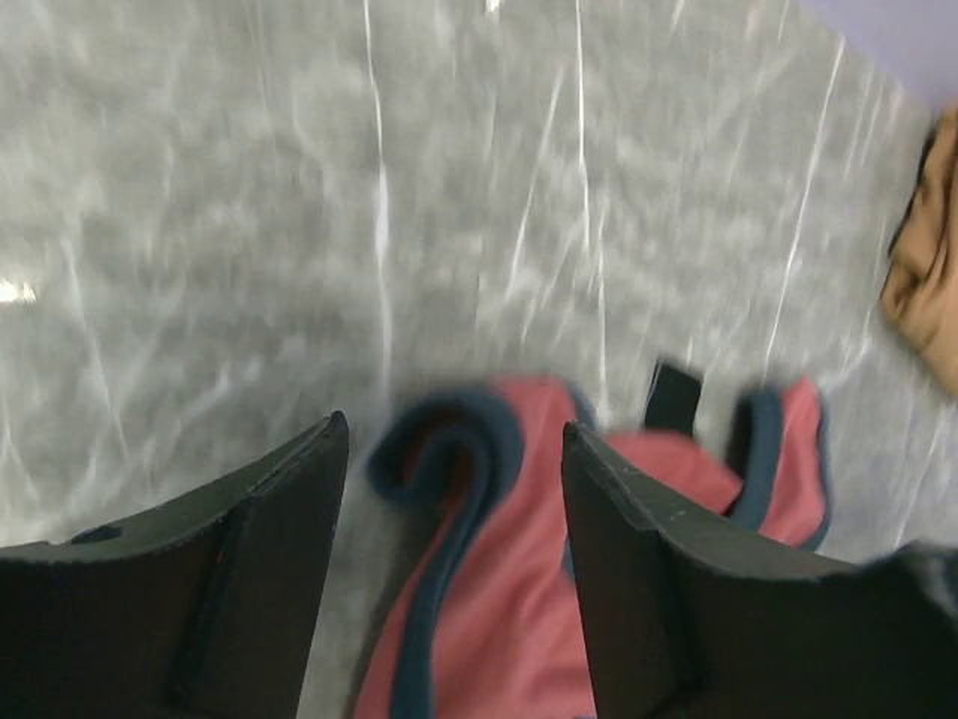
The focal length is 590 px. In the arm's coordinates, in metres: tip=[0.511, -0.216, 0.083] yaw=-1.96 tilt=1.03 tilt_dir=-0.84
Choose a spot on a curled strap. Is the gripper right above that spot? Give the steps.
Curled strap: pixel (449, 465)
Spot straight below the gripper: (351, 414)
Gap right in the picture ≈ 0.021 m
Gap up in the picture ≈ -0.015 m
Picture right, in the arm's axes = (cos(yaw), sin(yaw)) = (cos(-1.96), sin(-1.96)) = (-0.379, -0.925)
Picture up, in the arm's axes = (-sin(yaw), cos(yaw)) = (0.925, -0.379)
Move = gap right × picture right + gap up × picture up = 0.021 × (-0.379, -0.925) + (-0.015) × (0.925, -0.379) = (-0.022, -0.014) m
Target = tip + move = (0.511, -0.216) + (-0.022, -0.014) = (0.489, -0.230) m
Distance to move = √((-0.022)² + (-0.014)²) = 0.026 m
Lined up (within 0.02 m)? 0.026 ≥ 0.02, so no
